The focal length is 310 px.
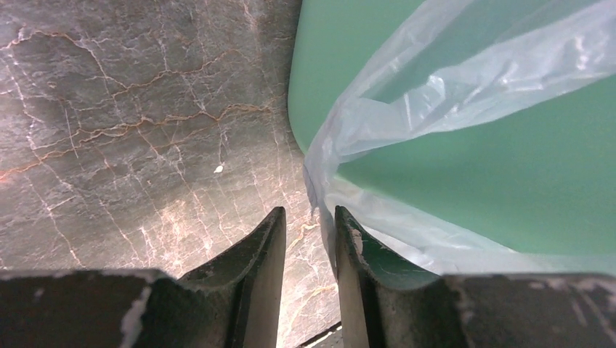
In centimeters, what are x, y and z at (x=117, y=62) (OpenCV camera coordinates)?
(-7.5, -4.3, 11.9)

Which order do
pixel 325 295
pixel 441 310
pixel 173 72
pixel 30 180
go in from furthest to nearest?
1. pixel 325 295
2. pixel 173 72
3. pixel 30 180
4. pixel 441 310

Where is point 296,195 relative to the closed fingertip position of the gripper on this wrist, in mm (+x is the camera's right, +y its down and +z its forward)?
(-9, -5, 54)

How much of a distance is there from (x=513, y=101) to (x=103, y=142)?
15.1 centimetres

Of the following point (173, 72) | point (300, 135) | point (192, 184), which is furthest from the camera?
point (300, 135)

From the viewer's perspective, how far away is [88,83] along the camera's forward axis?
11.5cm

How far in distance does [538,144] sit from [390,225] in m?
0.068

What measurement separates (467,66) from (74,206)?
0.158 meters

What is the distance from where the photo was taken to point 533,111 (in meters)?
0.100

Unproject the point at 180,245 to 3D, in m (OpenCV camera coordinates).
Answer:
(-0.068, 0.036, 0.159)

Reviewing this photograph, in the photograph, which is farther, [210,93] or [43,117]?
[210,93]

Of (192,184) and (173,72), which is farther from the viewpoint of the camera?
(192,184)

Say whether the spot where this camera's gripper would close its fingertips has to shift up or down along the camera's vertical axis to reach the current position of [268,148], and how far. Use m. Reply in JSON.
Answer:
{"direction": "up", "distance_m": 0.034}

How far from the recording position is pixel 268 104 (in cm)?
16.9

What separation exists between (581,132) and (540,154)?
1.2 cm

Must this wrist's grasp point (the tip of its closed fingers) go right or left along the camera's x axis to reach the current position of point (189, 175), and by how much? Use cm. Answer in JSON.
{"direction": "left", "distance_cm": 5.8}

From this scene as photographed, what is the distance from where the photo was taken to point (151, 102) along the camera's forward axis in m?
0.131

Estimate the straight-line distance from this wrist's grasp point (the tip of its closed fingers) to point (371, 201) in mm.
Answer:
31

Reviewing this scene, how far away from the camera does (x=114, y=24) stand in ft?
0.377

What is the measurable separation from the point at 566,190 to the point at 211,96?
5.66 inches

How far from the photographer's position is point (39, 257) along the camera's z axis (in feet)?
0.397

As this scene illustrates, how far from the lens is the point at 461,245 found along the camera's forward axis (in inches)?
5.20

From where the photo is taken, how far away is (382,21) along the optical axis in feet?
0.426

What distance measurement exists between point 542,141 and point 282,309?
19.4 cm

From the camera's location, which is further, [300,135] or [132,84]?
[300,135]

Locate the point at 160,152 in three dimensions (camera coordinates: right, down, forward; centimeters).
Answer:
(-6.8, -1.0, 13.9)

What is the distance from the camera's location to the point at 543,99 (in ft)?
0.318
